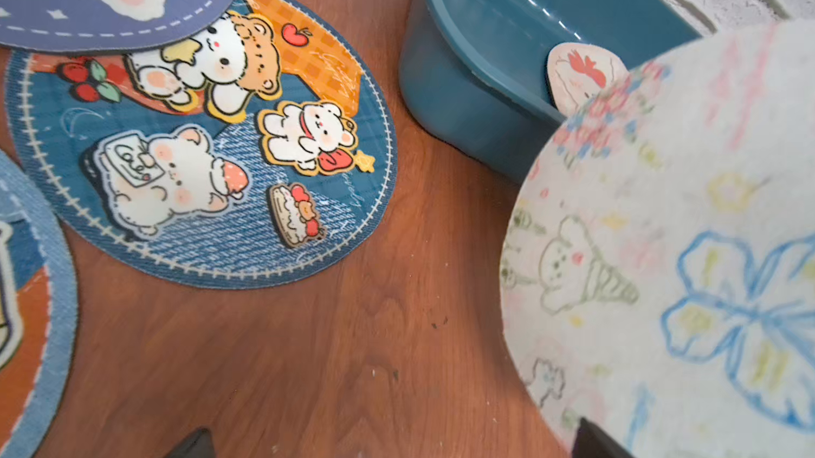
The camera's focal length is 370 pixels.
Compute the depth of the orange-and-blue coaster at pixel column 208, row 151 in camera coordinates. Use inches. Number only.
7
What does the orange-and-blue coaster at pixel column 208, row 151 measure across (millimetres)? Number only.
170
